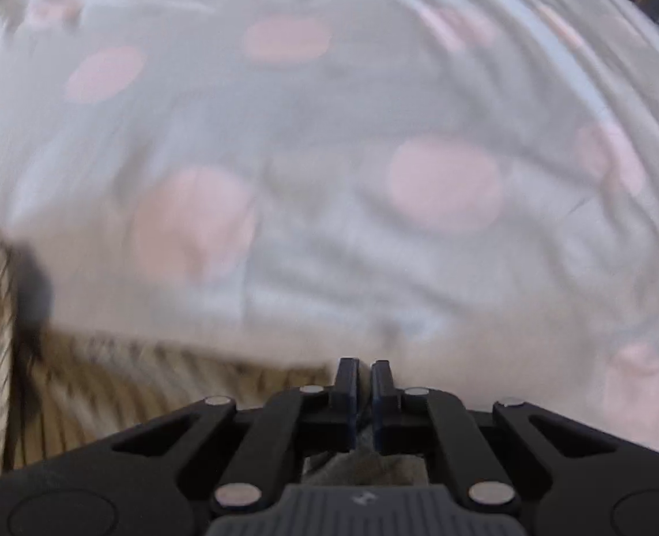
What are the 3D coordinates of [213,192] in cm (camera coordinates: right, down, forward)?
(-6.5, -4.2, 23.5)

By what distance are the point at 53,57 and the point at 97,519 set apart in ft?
1.324

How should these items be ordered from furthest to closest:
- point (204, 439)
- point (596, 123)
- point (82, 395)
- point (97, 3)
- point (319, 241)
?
point (97, 3), point (596, 123), point (319, 241), point (82, 395), point (204, 439)

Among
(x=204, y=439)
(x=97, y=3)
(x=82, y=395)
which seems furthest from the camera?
(x=97, y=3)

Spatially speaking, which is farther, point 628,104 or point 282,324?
point 628,104

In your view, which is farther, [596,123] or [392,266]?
[596,123]

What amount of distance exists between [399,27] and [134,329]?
11.68 inches

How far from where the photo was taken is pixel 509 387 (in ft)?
0.634

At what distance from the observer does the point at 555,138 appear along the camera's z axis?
0.266m

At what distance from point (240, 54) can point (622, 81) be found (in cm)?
34.0

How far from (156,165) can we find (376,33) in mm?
198

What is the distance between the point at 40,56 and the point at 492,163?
1.309 feet

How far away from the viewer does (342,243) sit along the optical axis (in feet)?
0.731

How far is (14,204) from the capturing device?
0.758 feet

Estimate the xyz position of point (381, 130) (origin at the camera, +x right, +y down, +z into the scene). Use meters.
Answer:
(0.031, -0.085, 0.259)

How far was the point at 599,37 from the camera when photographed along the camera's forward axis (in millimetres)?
350

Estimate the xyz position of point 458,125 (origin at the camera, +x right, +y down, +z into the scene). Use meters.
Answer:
(0.083, -0.094, 0.265)

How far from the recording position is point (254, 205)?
232mm

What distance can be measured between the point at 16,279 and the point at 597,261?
13.60 inches

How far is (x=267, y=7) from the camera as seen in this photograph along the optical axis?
32.4cm

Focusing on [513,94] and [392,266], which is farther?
[513,94]

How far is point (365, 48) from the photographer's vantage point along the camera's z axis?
298mm

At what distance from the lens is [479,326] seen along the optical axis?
0.206 meters
